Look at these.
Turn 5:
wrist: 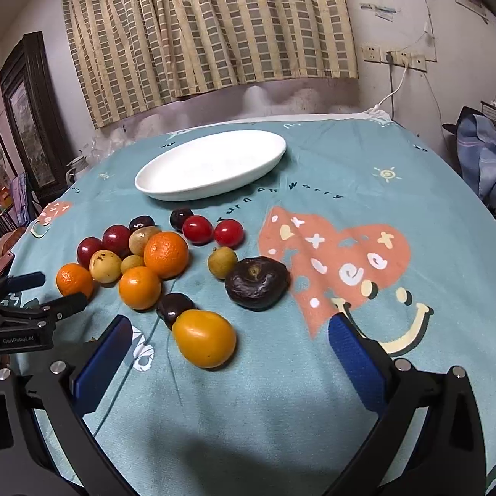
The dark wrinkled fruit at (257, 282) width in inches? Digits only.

1.8

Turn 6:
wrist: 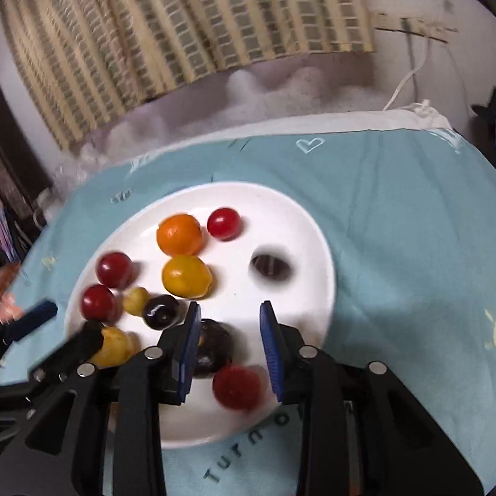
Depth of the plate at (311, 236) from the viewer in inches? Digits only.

6.8

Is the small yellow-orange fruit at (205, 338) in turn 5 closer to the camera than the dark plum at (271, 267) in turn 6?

Yes

